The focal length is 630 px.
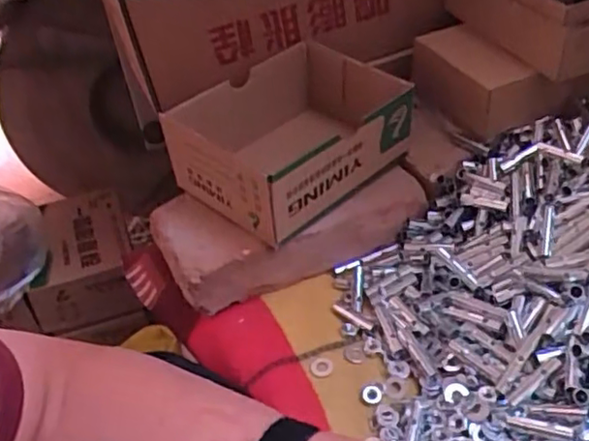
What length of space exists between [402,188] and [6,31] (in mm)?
787

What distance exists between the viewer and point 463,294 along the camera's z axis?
0.50 metres

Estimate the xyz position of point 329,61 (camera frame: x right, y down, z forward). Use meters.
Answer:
(0.034, -0.153, 0.607)

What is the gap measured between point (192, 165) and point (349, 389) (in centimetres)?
22.6

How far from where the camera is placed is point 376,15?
2.136 feet

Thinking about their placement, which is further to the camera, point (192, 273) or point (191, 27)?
point (191, 27)

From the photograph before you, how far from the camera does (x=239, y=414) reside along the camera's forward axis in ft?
1.09

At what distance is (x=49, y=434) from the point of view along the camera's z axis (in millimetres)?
335

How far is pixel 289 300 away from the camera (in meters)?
0.55

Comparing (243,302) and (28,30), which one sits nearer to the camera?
(243,302)

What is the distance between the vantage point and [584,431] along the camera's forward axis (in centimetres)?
38.4

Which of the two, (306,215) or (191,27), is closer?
(306,215)

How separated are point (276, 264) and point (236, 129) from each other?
0.15 m

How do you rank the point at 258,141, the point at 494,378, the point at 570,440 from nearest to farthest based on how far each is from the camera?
1. the point at 570,440
2. the point at 494,378
3. the point at 258,141

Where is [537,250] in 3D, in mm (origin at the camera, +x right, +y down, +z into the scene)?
(189, 24, 485)

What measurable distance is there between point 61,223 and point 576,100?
2.209ft

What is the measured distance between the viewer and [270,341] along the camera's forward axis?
0.50 m

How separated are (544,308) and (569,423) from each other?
0.309 feet

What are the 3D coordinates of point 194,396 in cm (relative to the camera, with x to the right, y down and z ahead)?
(-5.4, 9.5, 34.4)

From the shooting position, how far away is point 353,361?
0.49m

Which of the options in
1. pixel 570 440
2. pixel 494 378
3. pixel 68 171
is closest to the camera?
pixel 570 440

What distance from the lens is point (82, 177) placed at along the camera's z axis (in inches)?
45.85

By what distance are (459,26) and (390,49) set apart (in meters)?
0.08
